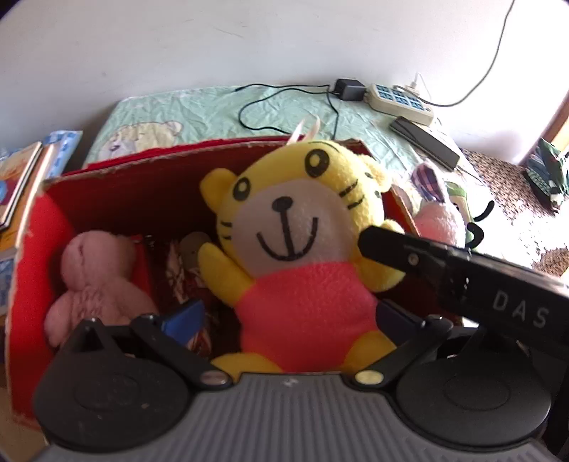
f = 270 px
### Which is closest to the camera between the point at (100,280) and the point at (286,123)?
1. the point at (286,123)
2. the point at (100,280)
2

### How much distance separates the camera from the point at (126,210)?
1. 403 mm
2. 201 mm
2

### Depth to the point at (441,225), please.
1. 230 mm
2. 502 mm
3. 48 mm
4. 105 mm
1

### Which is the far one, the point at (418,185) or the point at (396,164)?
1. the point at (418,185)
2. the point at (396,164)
2

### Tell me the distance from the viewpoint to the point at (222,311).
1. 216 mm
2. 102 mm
1

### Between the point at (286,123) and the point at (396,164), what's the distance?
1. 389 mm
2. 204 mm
2

